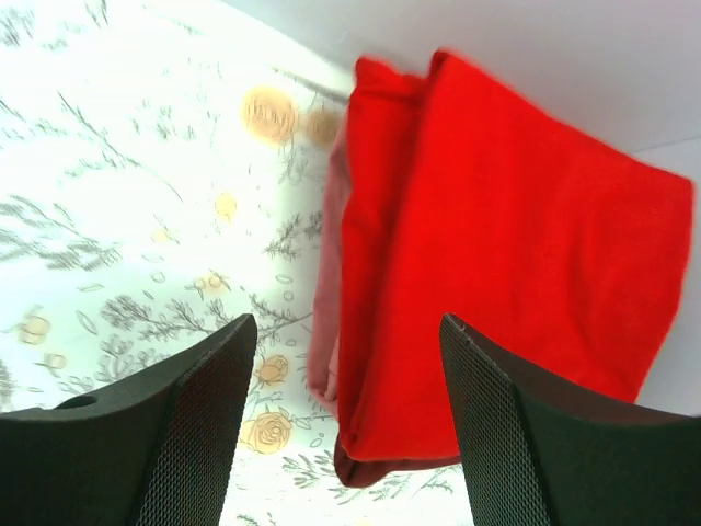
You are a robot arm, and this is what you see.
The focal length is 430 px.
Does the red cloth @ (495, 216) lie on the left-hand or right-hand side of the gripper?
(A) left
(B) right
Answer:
B
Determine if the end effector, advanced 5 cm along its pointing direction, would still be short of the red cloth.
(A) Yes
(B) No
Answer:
A
